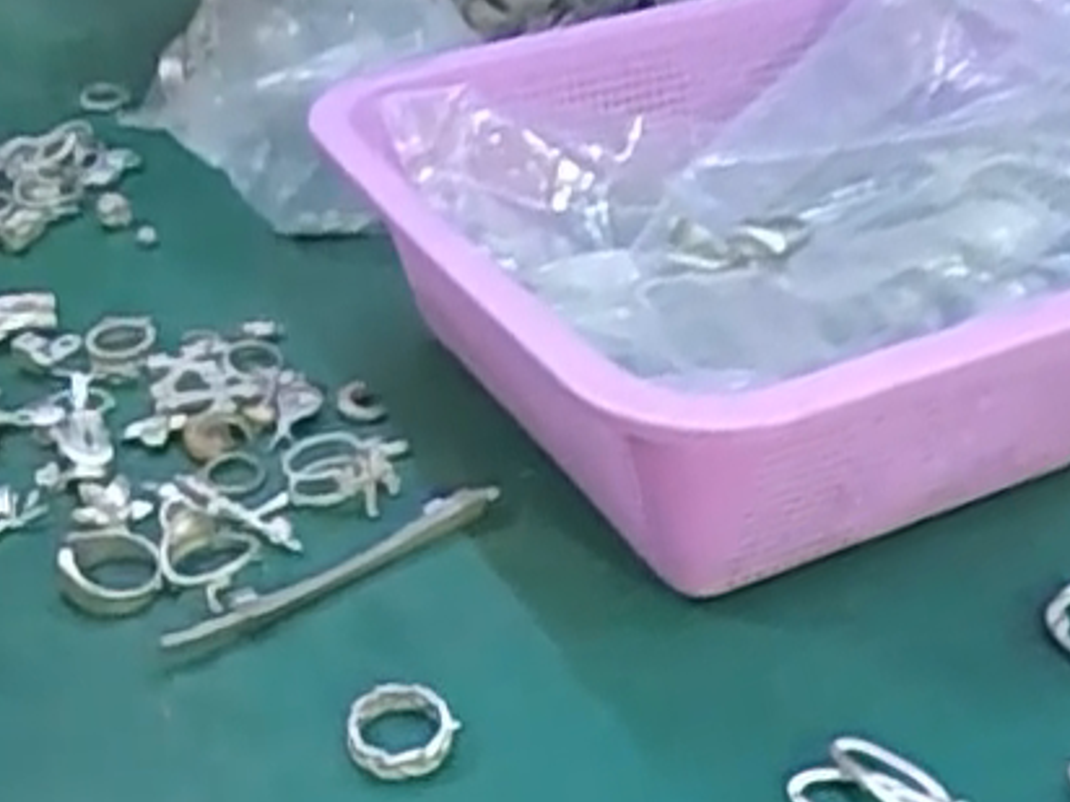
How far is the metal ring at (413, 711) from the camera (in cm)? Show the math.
Edge pixels: (344, 730), (460, 730)
Physical size ≈ 2.7 cm
Size in the image = 460 - 344 = 116 px
Focal length ≈ 1530 px
Depth = focal length · physical size / size in the image = 1530 · 2.7 / 116 = 35.6 cm
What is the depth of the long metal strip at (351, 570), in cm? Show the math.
Edge pixels: (167, 655), (497, 490)
Physical size ≈ 9.7 cm
Size in the image = √((497 - 167)² + (655 - 490)²) = 369 px
Depth = focal length · physical size / size in the image = 1530 · 9.7 / 369 = 40.2 cm
